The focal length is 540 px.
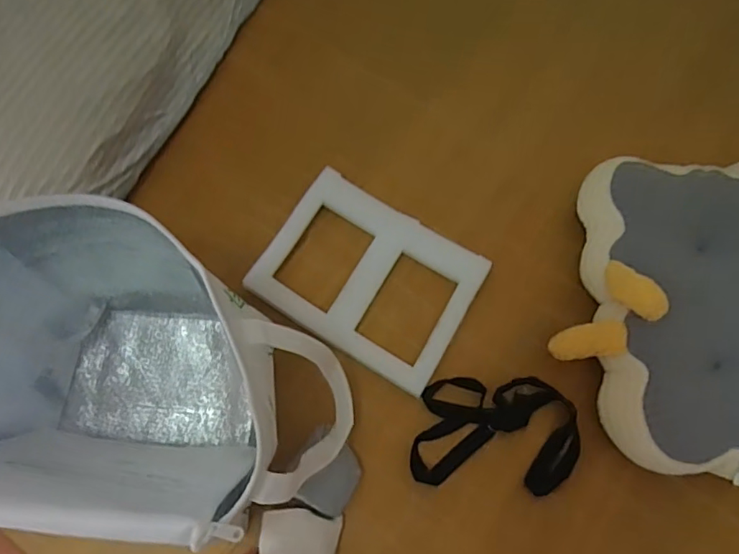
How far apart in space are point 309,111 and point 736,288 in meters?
0.650

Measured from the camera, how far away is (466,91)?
0.869 meters

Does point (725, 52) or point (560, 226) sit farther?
point (725, 52)

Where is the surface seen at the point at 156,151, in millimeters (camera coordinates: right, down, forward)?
(-306, -181, 778)

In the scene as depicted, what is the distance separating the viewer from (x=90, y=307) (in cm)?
68.9

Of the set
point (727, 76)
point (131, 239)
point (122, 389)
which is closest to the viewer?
point (131, 239)

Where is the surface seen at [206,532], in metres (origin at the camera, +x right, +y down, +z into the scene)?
(-0.118, 0.185, 0.393)

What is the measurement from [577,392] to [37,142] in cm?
74.7

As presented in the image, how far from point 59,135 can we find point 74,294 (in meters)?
0.211

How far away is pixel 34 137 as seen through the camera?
0.685m

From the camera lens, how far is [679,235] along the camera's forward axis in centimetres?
71.6

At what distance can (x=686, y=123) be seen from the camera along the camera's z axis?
2.777ft

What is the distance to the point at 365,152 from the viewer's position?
0.851 meters

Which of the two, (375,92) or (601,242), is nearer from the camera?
(601,242)

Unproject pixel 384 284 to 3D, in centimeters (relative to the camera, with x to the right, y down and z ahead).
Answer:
(2.1, 1.0, 73.5)

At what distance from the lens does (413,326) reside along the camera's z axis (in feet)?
2.362

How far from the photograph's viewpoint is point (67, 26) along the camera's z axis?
72.8cm

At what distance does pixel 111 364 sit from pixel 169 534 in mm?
369

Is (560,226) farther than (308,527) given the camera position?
Yes

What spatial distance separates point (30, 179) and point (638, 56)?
0.904 metres

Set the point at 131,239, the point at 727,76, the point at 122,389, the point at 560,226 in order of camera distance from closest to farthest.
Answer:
the point at 131,239, the point at 122,389, the point at 560,226, the point at 727,76

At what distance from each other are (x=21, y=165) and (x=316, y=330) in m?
0.420

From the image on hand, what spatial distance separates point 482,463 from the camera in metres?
0.663
